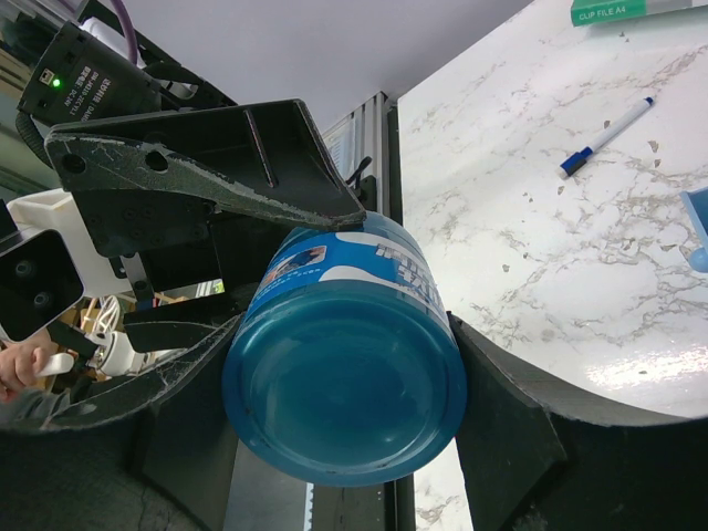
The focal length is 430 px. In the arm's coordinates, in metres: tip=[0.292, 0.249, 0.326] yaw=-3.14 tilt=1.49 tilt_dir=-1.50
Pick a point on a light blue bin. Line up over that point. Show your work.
Light blue bin: pixel (694, 199)
Spot straight below the gripper: (346, 326)
Gap right in the picture ≈ 0.128 m
Gap up in the picture ≈ 0.150 m
Picture right, in the arm's axes = (cos(yaw), sin(yaw)) = (cos(-3.14), sin(-3.14)) = (-1.000, -0.002)
Picture up, in the arm's axes = (-sin(yaw), cos(yaw)) = (0.002, -1.000)
Move = gap right × picture right + gap up × picture up = 0.128 × (-1.000, -0.002) + 0.150 × (0.002, -1.000) = (-0.128, -0.150) m
Goal = tip + move = (0.292, 0.249) + (-0.128, -0.150) = (0.164, 0.099) m
Distance to move = √((-0.128)² + (-0.150)²) = 0.197 m
Lined up to begin with (within 0.02 m)? 0.197 ≥ 0.02, so no
